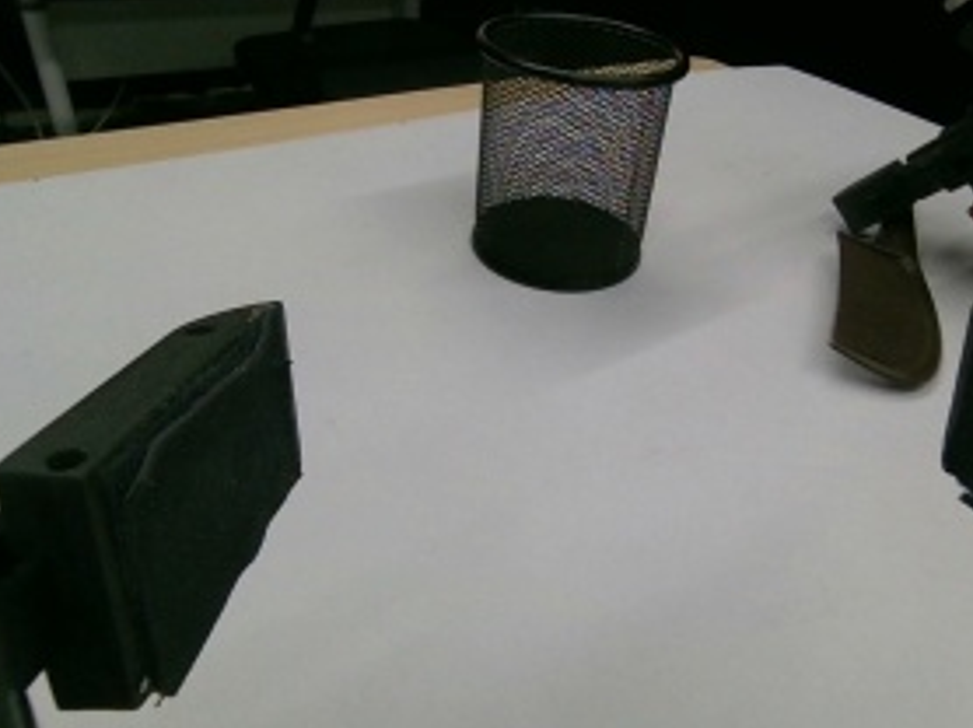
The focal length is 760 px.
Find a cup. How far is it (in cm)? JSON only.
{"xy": [572, 190], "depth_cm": 31.6}
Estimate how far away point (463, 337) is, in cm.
30.8
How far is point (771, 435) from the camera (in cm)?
28.4
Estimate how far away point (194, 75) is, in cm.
176.9
